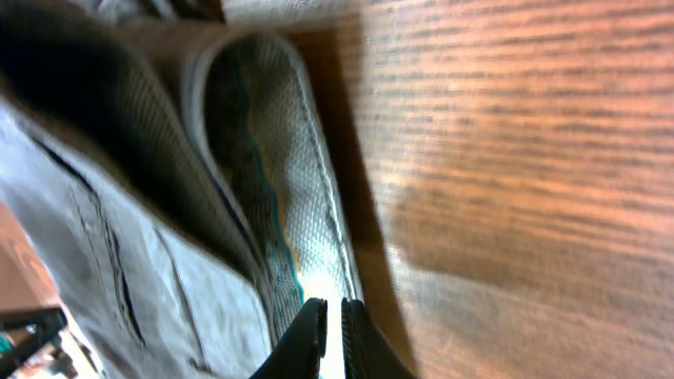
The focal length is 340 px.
- Which is the closer of the two, point [325, 275] or point [519, 28]?
= point [519, 28]
- Let me know the depth of point [378, 112]. Give it in cm. Digits only.
= 8.6
- Please report the distance between the lens and point [340, 155]. Give it in cm. Digits only.
= 9.8
- From this vantage point, how far off is point [235, 144], in cm? Digits only.
= 10.4
- Depth to point [196, 159], please. Give it in cm. Digits only.
= 10.6
